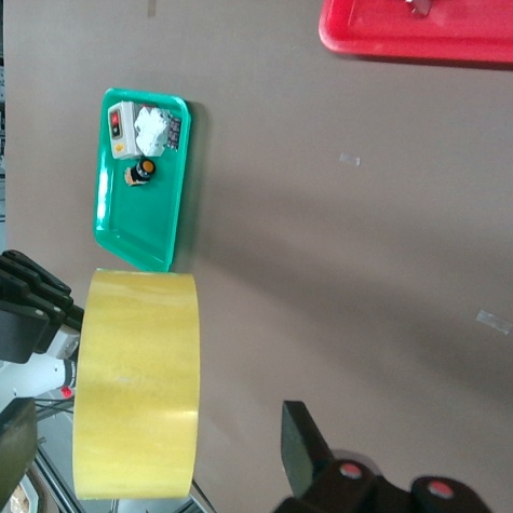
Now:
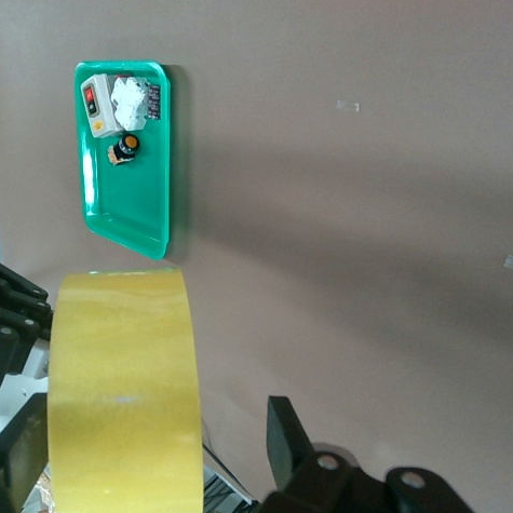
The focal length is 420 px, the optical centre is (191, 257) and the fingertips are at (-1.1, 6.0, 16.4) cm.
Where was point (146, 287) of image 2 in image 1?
[164, 286]
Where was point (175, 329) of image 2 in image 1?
[185, 321]
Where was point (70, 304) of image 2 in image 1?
[100, 292]
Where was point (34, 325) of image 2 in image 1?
[60, 312]
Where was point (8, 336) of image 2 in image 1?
[41, 317]
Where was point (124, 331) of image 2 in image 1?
[144, 317]
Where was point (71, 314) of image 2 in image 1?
[101, 300]
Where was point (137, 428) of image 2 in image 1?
[147, 394]
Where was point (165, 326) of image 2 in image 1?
[177, 318]
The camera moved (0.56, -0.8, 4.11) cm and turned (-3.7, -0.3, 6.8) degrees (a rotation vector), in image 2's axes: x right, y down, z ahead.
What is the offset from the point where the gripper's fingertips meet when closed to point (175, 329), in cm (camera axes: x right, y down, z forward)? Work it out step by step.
In image 1: (185, 321)
Lens distortion: small
Corrected for the turn = (185, 321) rotated by (3.7, 0.3, -6.8) degrees = (193, 294)
Parallax in y = 294 - 329 = -35 px
Pixels from centre = 294 - 257 = 37 px
Depth = (focal length * move down - pixels from centre * move ahead) / parallax = (420 * (-0.8) - 37 * 4.11) / (-35) = (-336 - 152.07) / (-35) = -488.07 / (-35) = 13.9 cm
Right of the camera = (x - centre x) * depth / focal length = (175 - 191) * 13.9 / 420 = -0.5 cm
Down from the camera = (y - centre y) * depth / focal length = (329 - 257) * 13.9 / 420 = 2.4 cm
Offset = (right, down, depth) - fingertips = (-0.5, 2.4, 13.9) - (-1.1, 6.0, 16.4) = (0.6, -3.6, -2.5) cm
Would closing now pinch that exact spot? no
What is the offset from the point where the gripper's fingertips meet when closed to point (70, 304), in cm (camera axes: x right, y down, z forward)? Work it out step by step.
In image 1: (100, 292)
Lens distortion: small
Corrected for the turn = (100, 292) rotated by (3.7, 0.3, -6.8) degrees = (106, 275)
Parallax in x = 106 - 70 = 36 px
Pixels from centre = 106 - 191 = -85 px
Depth = (focal length * move right - pixels from centre * move ahead) / parallax = (420 * 0.56 - (-85) * 4.11) / 36 = (235.2 - (-349.35)) / 36 = 584.55 / 36 = 16.2 cm
Right of the camera = (x - centre x) * depth / focal length = (70 - 191) * 16.2 / 420 = -4.7 cm
Down from the camera = (y - centre y) * depth / focal length = (304 - 257) * 16.2 / 420 = 1.8 cm
Offset = (right, down, depth) - fingertips = (-4.7, 1.8, 16.2) - (-1.1, 6.0, 16.4) = (-3.6, -4.2, -0.2) cm
Would closing now pinch that exact spot? no
